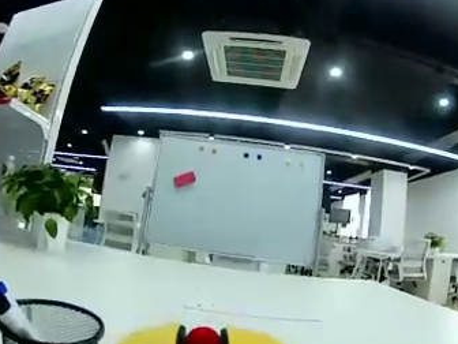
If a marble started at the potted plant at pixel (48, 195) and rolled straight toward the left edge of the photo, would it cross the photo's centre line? no
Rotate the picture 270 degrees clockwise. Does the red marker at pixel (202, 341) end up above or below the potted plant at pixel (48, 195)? above
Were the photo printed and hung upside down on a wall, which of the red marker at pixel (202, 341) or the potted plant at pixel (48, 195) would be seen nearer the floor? the potted plant
